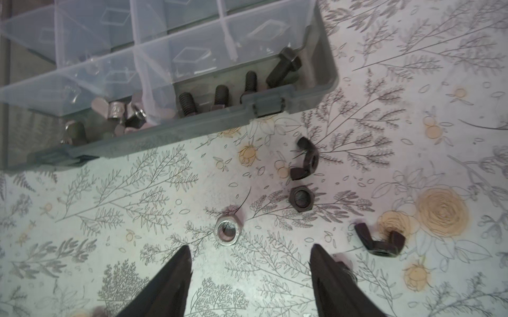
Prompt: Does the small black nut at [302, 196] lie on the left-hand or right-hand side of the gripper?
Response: right

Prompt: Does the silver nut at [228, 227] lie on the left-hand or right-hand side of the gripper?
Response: left

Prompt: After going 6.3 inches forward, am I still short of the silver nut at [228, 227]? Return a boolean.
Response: False

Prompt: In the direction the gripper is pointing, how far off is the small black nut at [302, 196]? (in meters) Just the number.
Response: 0.066

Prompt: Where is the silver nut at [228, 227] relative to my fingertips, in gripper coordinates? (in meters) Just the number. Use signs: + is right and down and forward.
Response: -0.020, 0.050, 0.064

